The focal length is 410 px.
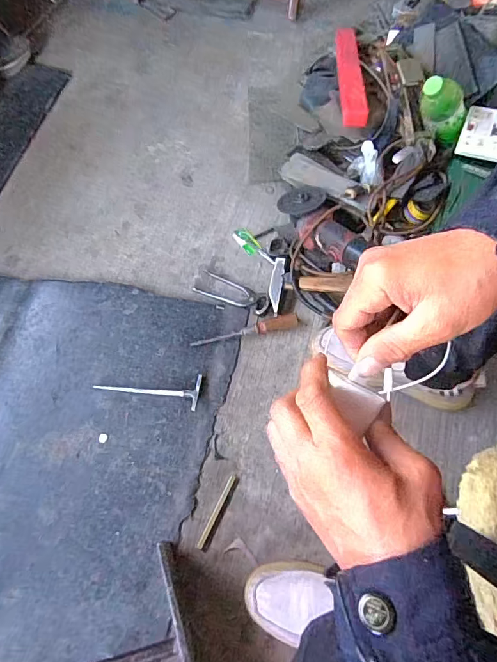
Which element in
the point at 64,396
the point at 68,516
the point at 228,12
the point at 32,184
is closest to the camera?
the point at 68,516

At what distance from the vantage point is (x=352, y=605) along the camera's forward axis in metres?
0.225

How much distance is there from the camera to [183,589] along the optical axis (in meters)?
0.573

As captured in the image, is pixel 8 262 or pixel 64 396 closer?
pixel 64 396

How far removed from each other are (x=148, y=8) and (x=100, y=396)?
111.2 cm

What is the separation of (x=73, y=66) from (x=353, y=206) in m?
0.822

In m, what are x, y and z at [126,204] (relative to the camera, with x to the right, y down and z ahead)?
(-0.270, -0.279, 0.895)

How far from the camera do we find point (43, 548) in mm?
604

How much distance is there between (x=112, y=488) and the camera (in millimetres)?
640

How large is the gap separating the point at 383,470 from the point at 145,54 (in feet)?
4.032

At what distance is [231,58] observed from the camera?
1.080m

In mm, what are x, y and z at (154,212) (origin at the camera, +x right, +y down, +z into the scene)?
(-205, -258, 884)

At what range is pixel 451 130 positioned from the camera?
2.388 feet

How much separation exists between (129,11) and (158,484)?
4.124 ft

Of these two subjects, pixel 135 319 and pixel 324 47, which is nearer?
pixel 135 319

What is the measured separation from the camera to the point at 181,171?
931mm

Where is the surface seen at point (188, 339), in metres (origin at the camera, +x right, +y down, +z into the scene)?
(-0.111, 0.015, 0.747)

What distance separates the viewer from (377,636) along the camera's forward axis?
21.5 centimetres

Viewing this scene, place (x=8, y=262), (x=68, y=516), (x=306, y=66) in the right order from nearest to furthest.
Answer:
(x=68, y=516) → (x=8, y=262) → (x=306, y=66)

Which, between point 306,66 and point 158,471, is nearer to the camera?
point 158,471

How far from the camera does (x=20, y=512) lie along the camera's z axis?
62.8cm

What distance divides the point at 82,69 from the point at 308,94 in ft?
1.911

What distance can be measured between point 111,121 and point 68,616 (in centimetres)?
101.7
